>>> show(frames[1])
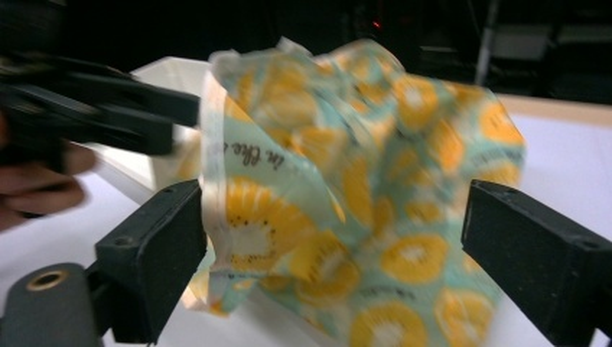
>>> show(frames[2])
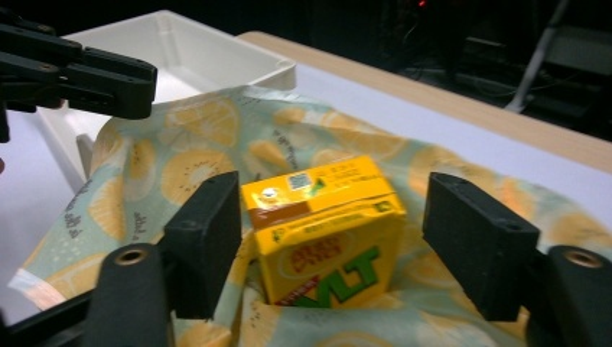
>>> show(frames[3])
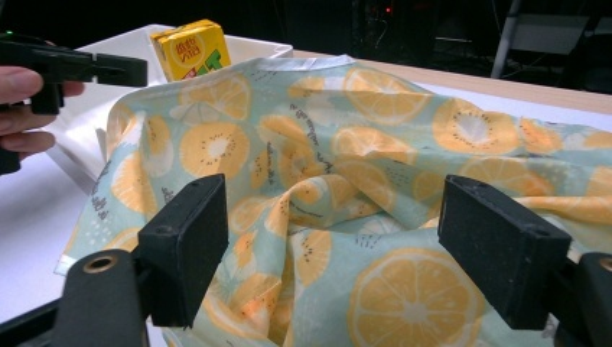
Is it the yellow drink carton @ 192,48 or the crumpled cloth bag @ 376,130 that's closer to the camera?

the crumpled cloth bag

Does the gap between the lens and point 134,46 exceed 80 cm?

no

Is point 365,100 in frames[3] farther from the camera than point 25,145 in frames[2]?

no

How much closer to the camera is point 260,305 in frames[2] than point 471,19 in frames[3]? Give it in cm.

157.7 cm

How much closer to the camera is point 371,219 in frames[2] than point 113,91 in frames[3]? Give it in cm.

32.3 cm

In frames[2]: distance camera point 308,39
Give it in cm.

158.4 cm

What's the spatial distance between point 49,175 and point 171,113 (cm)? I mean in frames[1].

8.7 cm

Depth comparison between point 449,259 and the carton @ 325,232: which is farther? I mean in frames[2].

the carton @ 325,232

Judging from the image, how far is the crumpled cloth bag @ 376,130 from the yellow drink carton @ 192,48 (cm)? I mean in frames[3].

23.6 cm

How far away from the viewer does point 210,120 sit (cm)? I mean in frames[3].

19.8 cm

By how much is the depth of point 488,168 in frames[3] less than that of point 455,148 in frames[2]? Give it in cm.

16.7 cm

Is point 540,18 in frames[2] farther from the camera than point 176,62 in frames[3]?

yes

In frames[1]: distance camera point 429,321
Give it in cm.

18.3 cm

